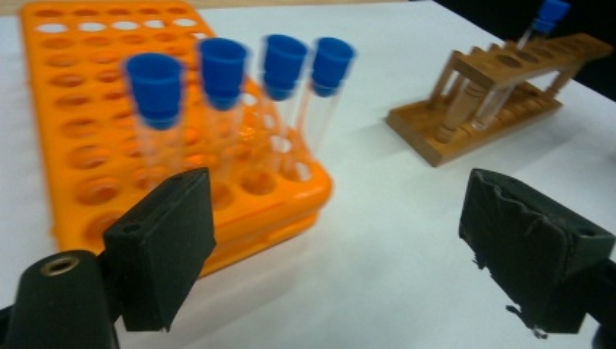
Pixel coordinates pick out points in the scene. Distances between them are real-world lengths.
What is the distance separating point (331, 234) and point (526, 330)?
5.10 inches

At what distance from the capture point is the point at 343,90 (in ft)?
1.080

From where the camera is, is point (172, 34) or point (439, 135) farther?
point (439, 135)

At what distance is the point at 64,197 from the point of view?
134mm

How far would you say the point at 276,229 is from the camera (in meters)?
0.163

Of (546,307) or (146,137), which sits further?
(146,137)

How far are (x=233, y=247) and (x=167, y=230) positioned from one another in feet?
0.287

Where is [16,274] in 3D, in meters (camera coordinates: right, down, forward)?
(-0.143, 0.049, 0.154)

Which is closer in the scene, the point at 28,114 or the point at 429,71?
the point at 28,114

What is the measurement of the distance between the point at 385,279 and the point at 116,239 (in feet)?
0.537

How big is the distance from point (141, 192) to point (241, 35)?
0.280 metres

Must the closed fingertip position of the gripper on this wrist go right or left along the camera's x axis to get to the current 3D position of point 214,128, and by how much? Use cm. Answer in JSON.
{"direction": "left", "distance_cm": 4.5}

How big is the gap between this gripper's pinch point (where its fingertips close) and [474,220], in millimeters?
45

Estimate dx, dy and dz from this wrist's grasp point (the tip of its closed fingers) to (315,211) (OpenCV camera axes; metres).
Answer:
(-0.005, 0.012, 0.059)

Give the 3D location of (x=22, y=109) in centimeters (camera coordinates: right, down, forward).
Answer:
(-20.5, -4.7, 22.5)

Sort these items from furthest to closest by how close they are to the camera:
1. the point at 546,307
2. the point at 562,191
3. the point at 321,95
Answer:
1. the point at 562,191
2. the point at 321,95
3. the point at 546,307

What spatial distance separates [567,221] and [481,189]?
21 millimetres

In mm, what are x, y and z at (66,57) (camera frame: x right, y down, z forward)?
(-155, -75, 200)

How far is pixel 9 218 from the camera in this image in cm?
17.2

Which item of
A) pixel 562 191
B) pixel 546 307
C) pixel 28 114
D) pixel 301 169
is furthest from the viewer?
pixel 562 191

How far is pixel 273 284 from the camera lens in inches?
6.94

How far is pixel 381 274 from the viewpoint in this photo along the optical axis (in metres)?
0.194

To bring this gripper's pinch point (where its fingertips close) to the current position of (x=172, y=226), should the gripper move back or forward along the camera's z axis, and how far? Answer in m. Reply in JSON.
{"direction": "back", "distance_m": 0.041}

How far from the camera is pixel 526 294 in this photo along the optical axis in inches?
2.80

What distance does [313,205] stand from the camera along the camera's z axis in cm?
16.5

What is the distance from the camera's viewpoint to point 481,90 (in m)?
0.234

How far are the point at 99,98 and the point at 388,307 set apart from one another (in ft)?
0.672
